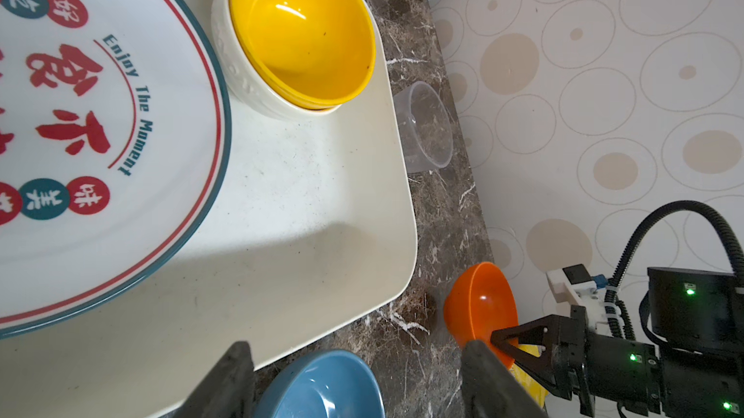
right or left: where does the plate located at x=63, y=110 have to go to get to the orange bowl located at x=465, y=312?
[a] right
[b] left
a
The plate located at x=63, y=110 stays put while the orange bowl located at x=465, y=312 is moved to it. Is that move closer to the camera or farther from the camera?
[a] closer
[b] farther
a
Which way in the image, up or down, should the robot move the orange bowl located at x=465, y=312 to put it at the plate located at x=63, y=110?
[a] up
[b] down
a
